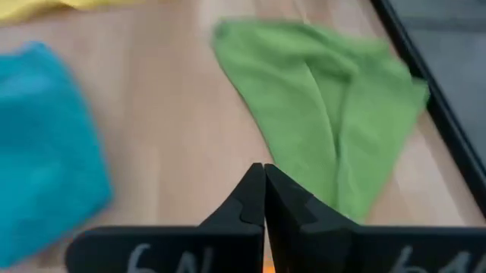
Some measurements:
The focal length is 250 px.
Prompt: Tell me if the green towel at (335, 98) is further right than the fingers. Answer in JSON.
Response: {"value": true}

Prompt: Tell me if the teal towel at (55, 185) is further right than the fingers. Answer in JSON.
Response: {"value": false}

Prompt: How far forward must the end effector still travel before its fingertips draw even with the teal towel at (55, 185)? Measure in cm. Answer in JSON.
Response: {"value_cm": 8.0}

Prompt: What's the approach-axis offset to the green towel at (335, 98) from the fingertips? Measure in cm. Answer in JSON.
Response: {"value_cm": 22.8}

